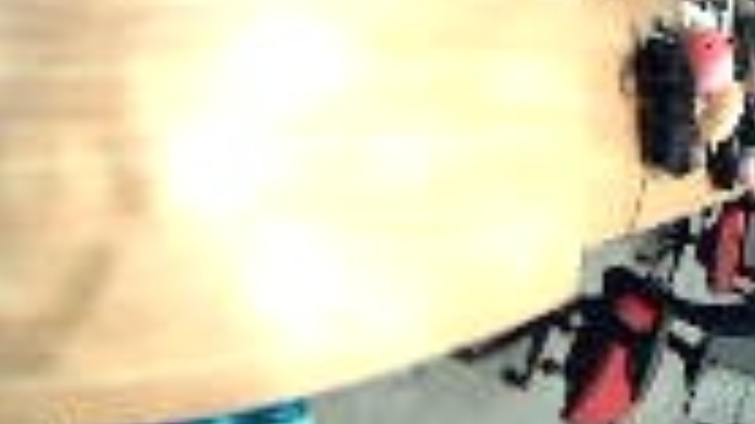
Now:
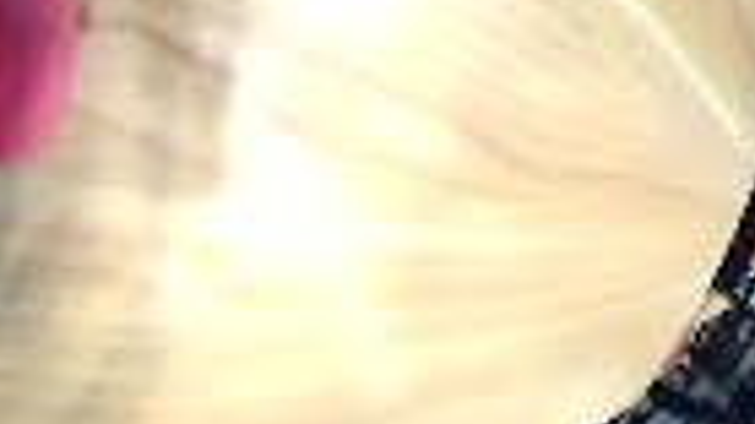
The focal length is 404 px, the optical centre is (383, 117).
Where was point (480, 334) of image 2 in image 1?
[100, 135]
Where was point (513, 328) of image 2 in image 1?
[138, 134]
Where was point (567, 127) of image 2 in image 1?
out of view
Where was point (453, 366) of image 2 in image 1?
[89, 166]
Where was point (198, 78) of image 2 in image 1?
out of view
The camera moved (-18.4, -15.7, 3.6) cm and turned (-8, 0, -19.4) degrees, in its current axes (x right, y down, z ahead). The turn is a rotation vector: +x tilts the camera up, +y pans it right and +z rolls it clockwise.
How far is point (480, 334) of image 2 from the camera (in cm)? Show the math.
Same point in image 1: (100, 135)
Lens distortion: too large to triangulate
Depth ~ 15.3 cm
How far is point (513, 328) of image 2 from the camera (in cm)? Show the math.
Same point in image 1: (138, 134)
Lens distortion: too large to triangulate
Depth ~ 16.3 cm
